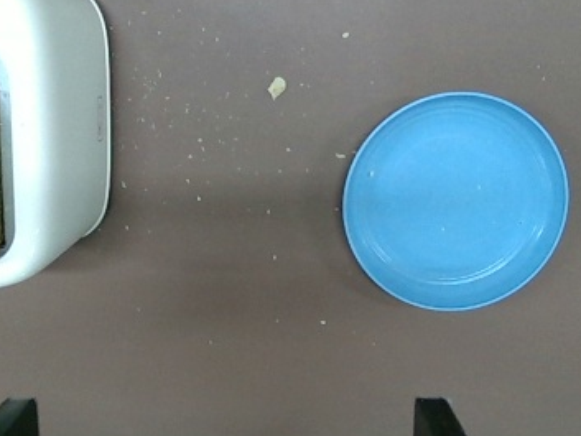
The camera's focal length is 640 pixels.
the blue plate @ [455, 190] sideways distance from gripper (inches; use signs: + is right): +7.0
